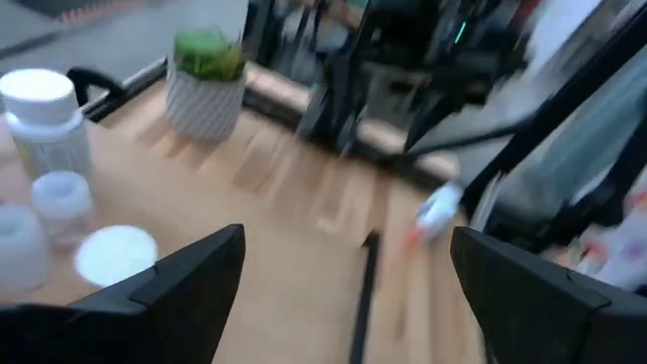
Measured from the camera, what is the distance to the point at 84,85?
0.562 m

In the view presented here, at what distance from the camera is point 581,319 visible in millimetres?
60

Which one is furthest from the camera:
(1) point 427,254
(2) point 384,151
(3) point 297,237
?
(2) point 384,151

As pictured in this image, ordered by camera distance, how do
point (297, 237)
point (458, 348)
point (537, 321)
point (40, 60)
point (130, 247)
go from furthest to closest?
point (40, 60)
point (458, 348)
point (297, 237)
point (130, 247)
point (537, 321)

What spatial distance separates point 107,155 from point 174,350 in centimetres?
34.1

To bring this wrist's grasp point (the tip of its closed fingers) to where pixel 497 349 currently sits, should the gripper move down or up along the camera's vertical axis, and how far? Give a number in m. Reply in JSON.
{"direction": "down", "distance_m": 0.024}

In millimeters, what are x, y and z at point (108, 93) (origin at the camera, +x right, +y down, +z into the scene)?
(-385, -162, 576)

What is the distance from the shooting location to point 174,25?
2499mm

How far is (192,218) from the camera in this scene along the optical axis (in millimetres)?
331

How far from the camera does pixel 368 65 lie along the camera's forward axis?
37.2 cm

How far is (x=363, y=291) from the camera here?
1.071ft

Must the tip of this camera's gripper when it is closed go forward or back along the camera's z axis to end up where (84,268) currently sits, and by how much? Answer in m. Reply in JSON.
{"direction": "forward", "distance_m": 0.090}

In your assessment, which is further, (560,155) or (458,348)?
(560,155)

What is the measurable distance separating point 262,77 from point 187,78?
1.056 feet

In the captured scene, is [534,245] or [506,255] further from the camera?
[534,245]

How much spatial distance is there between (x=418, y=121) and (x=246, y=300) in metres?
0.256

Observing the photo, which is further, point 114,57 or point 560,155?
point 560,155

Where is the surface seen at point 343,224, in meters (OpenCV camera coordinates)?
(0.032, 0.073, 0.591)

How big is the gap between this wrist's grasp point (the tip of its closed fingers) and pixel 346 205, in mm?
521

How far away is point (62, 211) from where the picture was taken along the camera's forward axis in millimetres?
231

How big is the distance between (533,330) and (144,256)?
222 millimetres

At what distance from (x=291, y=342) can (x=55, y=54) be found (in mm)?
2301

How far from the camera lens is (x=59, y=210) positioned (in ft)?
0.756

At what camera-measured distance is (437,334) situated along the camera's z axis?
507mm

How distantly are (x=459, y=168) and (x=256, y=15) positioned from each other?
1413mm

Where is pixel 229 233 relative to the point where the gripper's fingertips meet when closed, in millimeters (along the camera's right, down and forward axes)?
(-38, -5, -13)

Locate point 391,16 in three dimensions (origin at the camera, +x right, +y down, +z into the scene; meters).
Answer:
(0.069, -0.175, 0.339)
